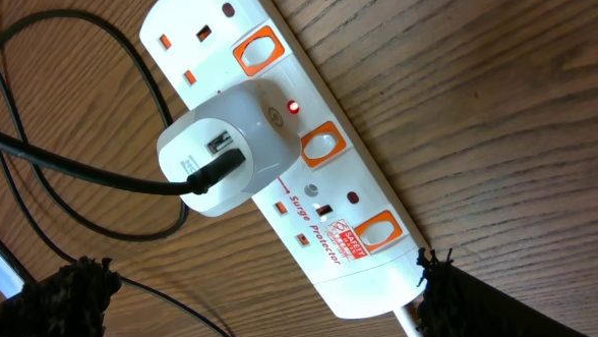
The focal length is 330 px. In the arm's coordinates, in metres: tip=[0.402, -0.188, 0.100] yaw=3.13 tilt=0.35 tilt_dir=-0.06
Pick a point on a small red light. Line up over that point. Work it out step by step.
Small red light: pixel (294, 107)
Spot straight below the gripper: (327, 166)
Offset right in the picture ≈ -0.018 m
Offset up in the picture ≈ 0.028 m
Picture right, in the arm's axes = (cos(yaw), sin(yaw)) = (cos(3.13), sin(3.13)) = (-1.000, 0.012)
Picture up, in the arm's axes = (-sin(yaw), cos(yaw)) = (-0.012, -1.000)
Move = offset right × picture right + offset up × picture up = -0.018 × (-1.000, 0.012) + 0.028 × (-0.012, -1.000) = (0.018, -0.028) m
Goal = tip + move = (0.402, -0.188) + (0.018, -0.028) = (0.420, -0.216) m
Distance to move = √(0.018² + (-0.028)²) = 0.033 m
Lined up before moving (within 0.02 m)? 0.033 ≥ 0.02, so no
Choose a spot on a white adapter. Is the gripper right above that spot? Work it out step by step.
White adapter: pixel (268, 147)
Spot straight below the gripper: (327, 166)
Offset right in the picture ≈ -0.019 m
Offset up in the picture ≈ 0.019 m
Picture right, in the arm's axes = (cos(yaw), sin(yaw)) = (cos(3.13), sin(3.13)) = (-1.000, 0.012)
Picture up, in the arm's axes = (-sin(yaw), cos(yaw)) = (-0.012, -1.000)
Move = offset right × picture right + offset up × picture up = -0.019 × (-1.000, 0.012) + 0.019 × (-0.012, -1.000) = (0.019, -0.019) m
Goal = tip + move = (0.402, -0.188) + (0.019, -0.019) = (0.421, -0.207) m
Distance to move = √(0.019² + (-0.019)²) = 0.027 m
Lined up (within 0.02 m)? 0.027 ≥ 0.02, so no
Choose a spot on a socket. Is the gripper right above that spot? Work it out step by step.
Socket: pixel (354, 229)
Spot straight below the gripper: (327, 166)
Offset right in the picture ≈ 0.017 m
Offset up in the picture ≈ -0.034 m
Picture right, in the arm's axes = (cos(yaw), sin(yaw)) = (cos(3.13), sin(3.13)) = (-1.000, 0.012)
Picture up, in the arm's axes = (-sin(yaw), cos(yaw)) = (-0.012, -1.000)
Move = offset right × picture right + offset up × picture up = 0.017 × (-1.000, 0.012) + (-0.034) × (-0.012, -1.000) = (-0.017, 0.034) m
Goal = tip + move = (0.402, -0.188) + (-0.017, 0.034) = (0.385, -0.154) m
Distance to move = √((-0.017)² + 0.034²) = 0.038 m
Lined up (within 0.02 m)? 0.038 ≥ 0.02, so no
